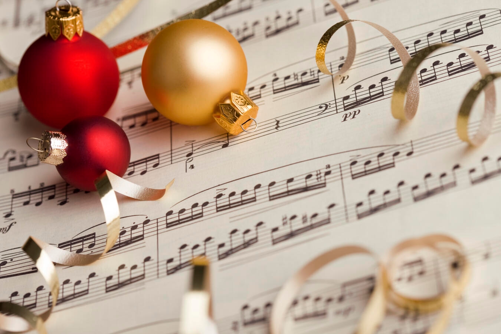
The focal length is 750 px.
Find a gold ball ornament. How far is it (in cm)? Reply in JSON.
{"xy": [198, 75], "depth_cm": 21.4}
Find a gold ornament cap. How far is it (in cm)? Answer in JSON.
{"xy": [236, 113], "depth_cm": 21.6}
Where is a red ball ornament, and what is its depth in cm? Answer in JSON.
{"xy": [67, 71], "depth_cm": 22.6}
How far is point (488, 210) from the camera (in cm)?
18.9
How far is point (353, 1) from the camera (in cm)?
24.6
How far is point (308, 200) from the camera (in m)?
0.204
